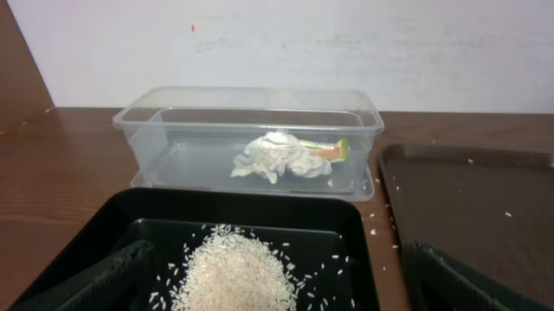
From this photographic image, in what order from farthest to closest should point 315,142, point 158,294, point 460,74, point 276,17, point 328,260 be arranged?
1. point 460,74
2. point 276,17
3. point 315,142
4. point 328,260
5. point 158,294

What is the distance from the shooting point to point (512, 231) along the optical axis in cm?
31.1

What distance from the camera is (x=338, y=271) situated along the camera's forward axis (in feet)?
0.888

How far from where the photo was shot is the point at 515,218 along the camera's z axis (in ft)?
1.074

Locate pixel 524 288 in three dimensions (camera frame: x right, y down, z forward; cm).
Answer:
(22.3, 12.1, 25.3)

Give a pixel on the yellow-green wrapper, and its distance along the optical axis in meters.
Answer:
[333, 149], 0.333 meters

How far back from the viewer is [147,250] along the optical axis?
90 mm

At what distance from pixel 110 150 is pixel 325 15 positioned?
44.9 centimetres

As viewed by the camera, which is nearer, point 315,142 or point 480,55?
point 315,142

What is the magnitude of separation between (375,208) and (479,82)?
42.7cm

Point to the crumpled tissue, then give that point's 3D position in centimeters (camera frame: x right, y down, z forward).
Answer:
(273, 155), at (-0.7, 0.0, 33.6)

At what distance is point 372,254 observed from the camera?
290mm

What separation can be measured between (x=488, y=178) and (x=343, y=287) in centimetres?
28.9

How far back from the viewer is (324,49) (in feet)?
1.791

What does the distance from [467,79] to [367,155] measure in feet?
1.297

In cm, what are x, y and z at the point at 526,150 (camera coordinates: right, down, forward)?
(41.0, -0.9, 46.1)

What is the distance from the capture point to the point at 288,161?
34.3 centimetres

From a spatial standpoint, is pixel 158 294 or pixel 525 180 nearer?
pixel 158 294

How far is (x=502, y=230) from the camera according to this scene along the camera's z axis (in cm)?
31.2
